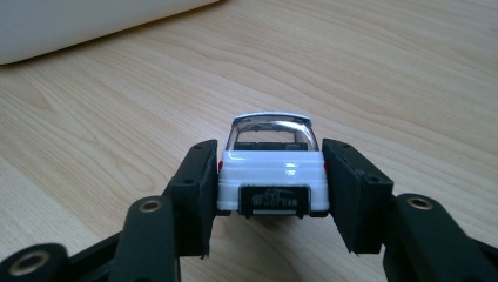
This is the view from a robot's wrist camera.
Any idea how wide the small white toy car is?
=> Approximately 0.037 m.
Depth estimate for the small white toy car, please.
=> Approximately 0.083 m.
